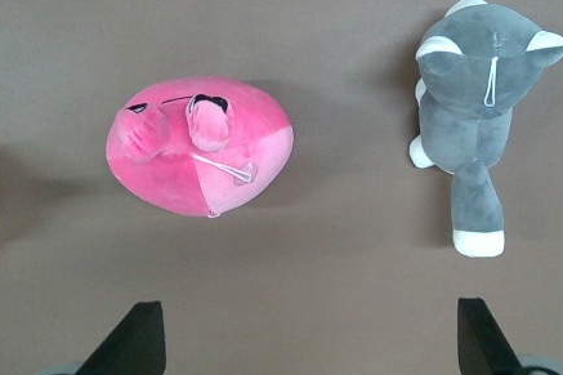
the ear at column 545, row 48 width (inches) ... 1.4
